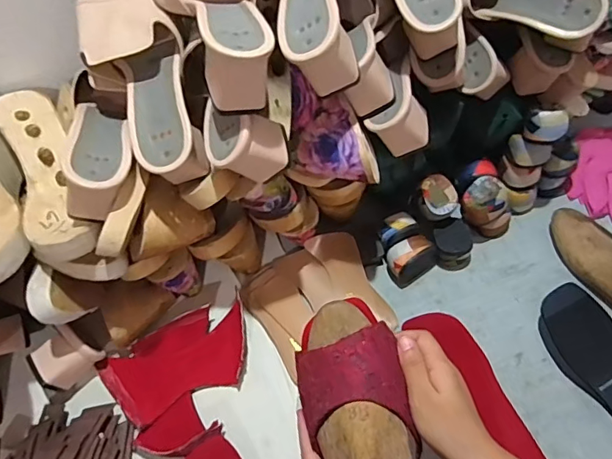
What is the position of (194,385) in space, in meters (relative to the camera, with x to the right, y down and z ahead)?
(-0.134, 0.193, 0.599)

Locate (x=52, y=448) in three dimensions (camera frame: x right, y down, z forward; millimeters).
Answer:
(-269, 236, 528)

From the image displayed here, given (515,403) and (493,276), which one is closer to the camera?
(515,403)

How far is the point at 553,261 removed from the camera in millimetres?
638

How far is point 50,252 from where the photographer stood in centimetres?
48.5

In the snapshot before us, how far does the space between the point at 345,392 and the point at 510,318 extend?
33.0 cm

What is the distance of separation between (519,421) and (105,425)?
18.38 inches

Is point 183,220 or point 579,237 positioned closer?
point 183,220

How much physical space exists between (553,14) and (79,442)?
67.9 cm

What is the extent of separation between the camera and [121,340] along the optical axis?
60.3 cm

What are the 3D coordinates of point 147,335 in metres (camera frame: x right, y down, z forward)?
(-0.200, 0.137, 0.630)

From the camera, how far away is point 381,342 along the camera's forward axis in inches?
15.68

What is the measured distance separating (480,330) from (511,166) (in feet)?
0.735

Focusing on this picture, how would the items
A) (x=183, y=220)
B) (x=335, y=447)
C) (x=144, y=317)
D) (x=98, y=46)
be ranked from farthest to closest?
(x=144, y=317) → (x=183, y=220) → (x=98, y=46) → (x=335, y=447)

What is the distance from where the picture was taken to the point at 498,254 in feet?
2.166

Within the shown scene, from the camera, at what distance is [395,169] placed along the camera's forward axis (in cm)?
60.2

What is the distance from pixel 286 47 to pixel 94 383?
1.504 feet

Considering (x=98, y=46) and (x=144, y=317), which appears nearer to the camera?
(x=98, y=46)

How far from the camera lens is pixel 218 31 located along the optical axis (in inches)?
16.38

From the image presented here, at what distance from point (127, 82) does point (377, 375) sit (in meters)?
0.366

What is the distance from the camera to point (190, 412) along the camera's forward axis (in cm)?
58.2

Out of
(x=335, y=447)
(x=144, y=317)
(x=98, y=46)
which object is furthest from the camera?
(x=144, y=317)

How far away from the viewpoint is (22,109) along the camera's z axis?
58.2 centimetres
